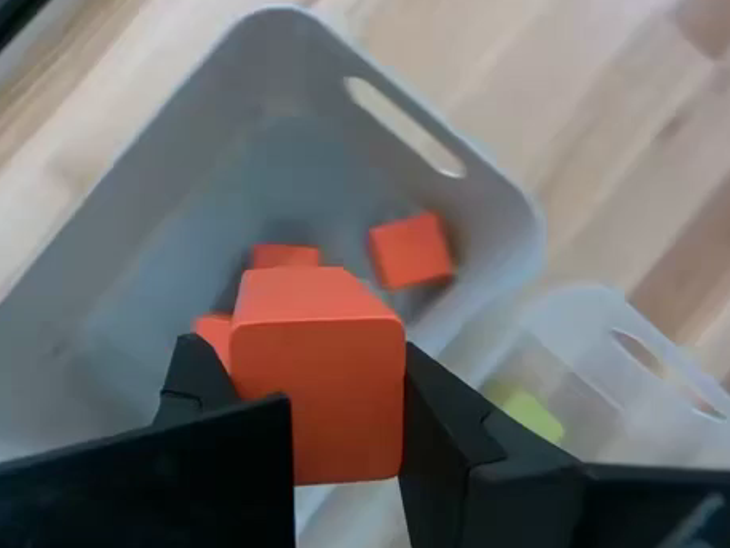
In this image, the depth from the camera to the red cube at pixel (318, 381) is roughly 8.6 centimetres.
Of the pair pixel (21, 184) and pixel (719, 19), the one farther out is pixel (719, 19).
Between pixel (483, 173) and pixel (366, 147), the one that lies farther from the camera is pixel (366, 147).
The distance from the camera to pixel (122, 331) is 24.2 centimetres.
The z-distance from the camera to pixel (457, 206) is 23.2 centimetres.
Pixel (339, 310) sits 9.1 centimetres from the camera.
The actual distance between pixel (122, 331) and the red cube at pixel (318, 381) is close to 19.1 centimetres.
